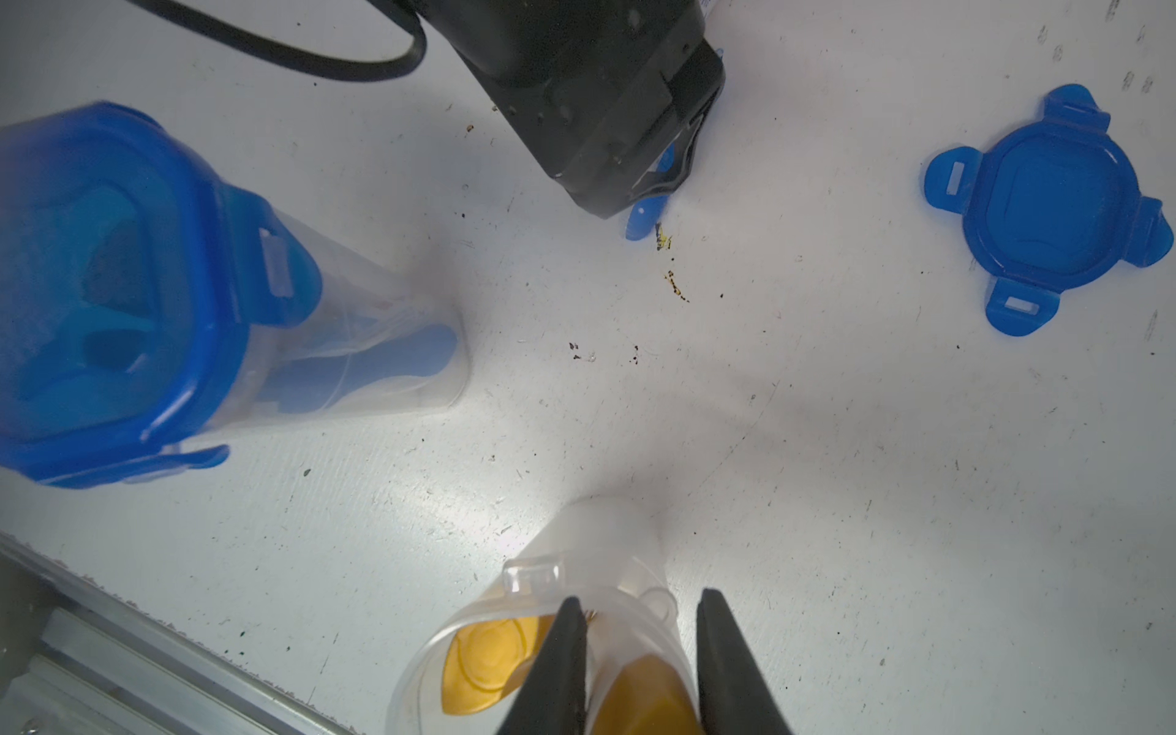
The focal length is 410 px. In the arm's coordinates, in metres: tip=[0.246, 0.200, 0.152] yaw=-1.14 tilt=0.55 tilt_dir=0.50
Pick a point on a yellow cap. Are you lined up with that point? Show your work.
Yellow cap: at (636, 693)
Going straight down, the gripper lands at: (623, 620)
Offset right in the image ≈ 0.004 m
Offset up in the image ≈ -0.004 m
Image right, in the arm's axes = (cos(yaw), sin(yaw)) = (cos(-1.14), sin(-1.14)) = (0.418, -0.909)
Image up, in the arm's axes = (-sin(yaw), cos(yaw)) = (0.909, 0.418)
Move = offset right * image right + offset up * image up = 0.004 * (0.418, -0.909) + (-0.004) * (0.909, 0.418) = (-0.002, -0.005) m
Goal = tip + move = (0.246, 0.200) + (-0.002, -0.005) = (0.244, 0.195) m
Length of the move = sqrt((-0.002)^2 + (-0.005)^2) = 0.005 m
Lined up (within 0.02 m)? 0.005 < 0.02, so yes
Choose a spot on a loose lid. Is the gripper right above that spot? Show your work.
Loose lid: at (1051, 204)
Going straight down, the gripper lands at: (623, 620)
Offset right in the image ≈ 0.223 m
Offset up in the image ≈ 0.154 m
Image right, in the arm's axes = (cos(yaw), sin(yaw)) = (cos(-1.14), sin(-1.14)) = (0.418, -0.909)
Image up, in the arm's axes = (-sin(yaw), cos(yaw)) = (0.909, 0.418)
Move = offset right * image right + offset up * image up = 0.223 * (0.418, -0.909) + 0.154 * (0.909, 0.418) = (0.233, -0.138) m
Goal = tip + move = (0.246, 0.200) + (0.233, -0.138) = (0.479, 0.062) m
Length of the move = sqrt(0.233^2 + (-0.138)^2) = 0.271 m
Lined up (within 0.02 m)? 0.271 >= 0.02, so no
